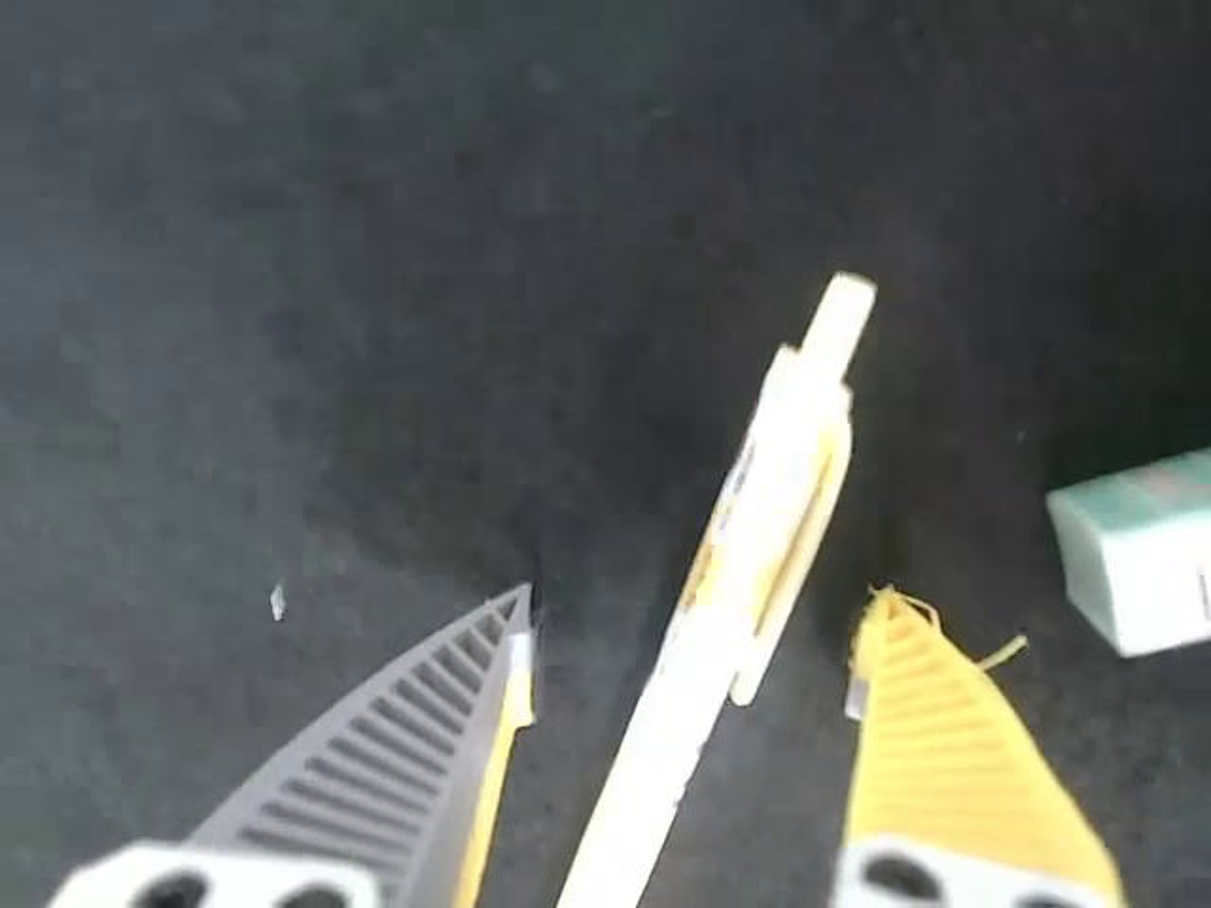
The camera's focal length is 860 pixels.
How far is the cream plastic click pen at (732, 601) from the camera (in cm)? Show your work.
Actual size ≈ 1.6 cm
Edges: (685, 583), (785, 622)
Size in pixels = √((785 - 685)² + (622 - 583)²) = 107 px
Depth = focal length × actual size / size in pixels = 860 × 1.6 / 107 = 12.9 cm
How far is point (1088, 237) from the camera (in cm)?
10.5
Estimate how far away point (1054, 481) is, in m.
0.117
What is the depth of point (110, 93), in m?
0.117
